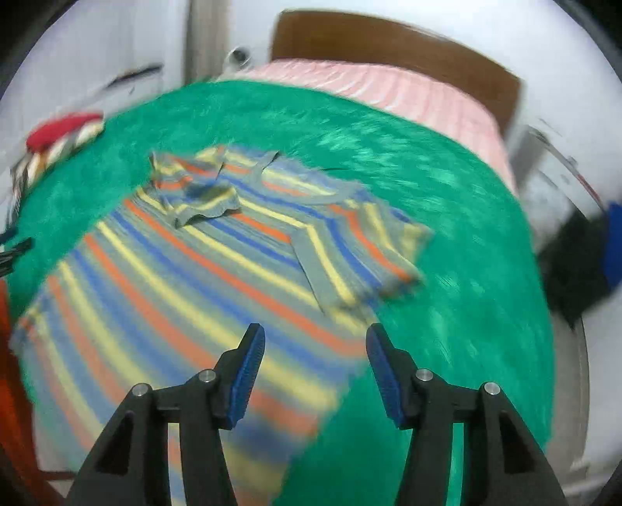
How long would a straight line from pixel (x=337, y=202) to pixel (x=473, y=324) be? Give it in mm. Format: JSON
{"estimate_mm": 243}
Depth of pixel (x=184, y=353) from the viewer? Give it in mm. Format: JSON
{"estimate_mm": 170}
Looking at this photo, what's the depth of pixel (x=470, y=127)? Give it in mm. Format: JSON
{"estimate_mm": 906}
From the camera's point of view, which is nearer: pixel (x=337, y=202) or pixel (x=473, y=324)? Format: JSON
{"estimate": "pixel (x=473, y=324)"}
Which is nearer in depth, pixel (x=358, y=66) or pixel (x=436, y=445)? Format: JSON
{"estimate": "pixel (x=436, y=445)"}
